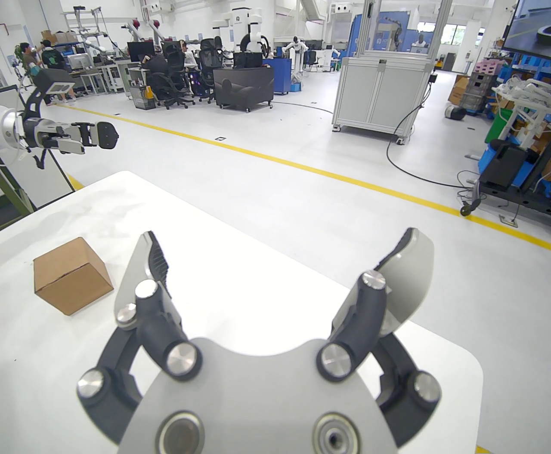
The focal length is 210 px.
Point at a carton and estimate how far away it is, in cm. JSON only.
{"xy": [71, 275], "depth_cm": 31.5}
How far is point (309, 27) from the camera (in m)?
5.50
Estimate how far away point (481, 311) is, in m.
0.91
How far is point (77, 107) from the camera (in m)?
3.17
